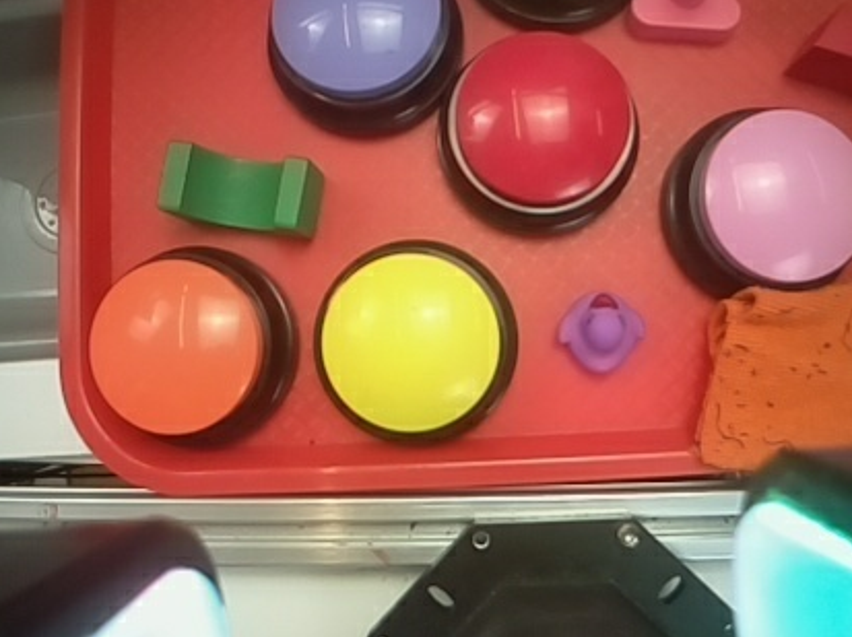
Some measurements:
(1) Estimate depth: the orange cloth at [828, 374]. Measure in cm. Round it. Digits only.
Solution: 27
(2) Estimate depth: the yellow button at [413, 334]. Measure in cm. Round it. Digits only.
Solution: 27
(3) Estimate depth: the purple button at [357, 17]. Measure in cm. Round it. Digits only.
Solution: 27
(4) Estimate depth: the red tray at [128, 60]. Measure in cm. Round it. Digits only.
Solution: 30
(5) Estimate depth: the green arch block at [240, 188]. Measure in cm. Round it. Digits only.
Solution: 28
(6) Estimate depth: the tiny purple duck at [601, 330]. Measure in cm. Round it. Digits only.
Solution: 28
